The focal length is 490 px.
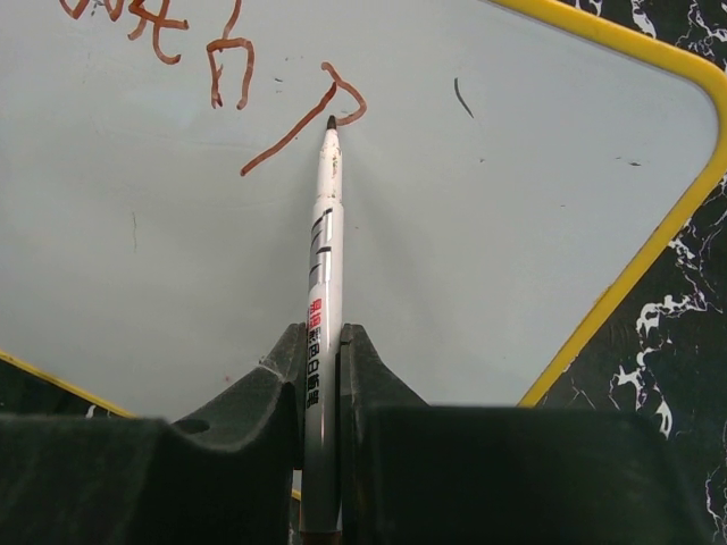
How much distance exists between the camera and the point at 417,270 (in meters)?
0.192

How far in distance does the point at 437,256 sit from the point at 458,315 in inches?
1.08

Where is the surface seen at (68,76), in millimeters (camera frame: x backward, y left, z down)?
(-187, 114, -76)

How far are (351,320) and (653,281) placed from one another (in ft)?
0.960

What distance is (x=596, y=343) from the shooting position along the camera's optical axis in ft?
1.219

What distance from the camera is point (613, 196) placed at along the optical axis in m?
0.160

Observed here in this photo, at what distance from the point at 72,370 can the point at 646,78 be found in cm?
31.2

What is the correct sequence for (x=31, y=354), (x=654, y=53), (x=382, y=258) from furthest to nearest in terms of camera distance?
1. (x=31, y=354)
2. (x=382, y=258)
3. (x=654, y=53)

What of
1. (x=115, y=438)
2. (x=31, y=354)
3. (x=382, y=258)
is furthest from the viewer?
(x=31, y=354)

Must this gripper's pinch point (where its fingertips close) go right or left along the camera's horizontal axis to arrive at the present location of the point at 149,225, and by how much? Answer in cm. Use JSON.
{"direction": "left", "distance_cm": 8.3}

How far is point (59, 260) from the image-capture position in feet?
0.787

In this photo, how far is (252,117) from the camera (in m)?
0.177

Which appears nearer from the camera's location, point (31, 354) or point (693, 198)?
point (693, 198)

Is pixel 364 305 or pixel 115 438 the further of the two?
pixel 364 305

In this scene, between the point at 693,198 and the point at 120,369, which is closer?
the point at 693,198

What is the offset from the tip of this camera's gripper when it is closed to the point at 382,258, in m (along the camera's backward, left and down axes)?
(-0.044, -0.019, -0.025)

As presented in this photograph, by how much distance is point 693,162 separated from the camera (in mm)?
149

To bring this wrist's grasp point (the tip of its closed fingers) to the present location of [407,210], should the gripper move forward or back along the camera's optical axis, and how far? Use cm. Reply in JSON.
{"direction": "forward", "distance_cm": 3.2}

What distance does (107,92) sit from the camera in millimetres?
186

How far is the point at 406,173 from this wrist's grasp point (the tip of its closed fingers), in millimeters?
65

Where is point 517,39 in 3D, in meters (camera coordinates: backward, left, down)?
(-0.145, -0.045, -0.068)

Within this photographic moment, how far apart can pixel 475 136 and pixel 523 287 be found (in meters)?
0.059

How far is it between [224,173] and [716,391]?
0.390 meters

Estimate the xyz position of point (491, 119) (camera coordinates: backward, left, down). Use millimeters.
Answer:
(-158, -40, -48)

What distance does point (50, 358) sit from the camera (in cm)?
28.5

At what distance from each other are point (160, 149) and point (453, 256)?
0.400 ft

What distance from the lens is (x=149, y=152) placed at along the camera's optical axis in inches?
7.68
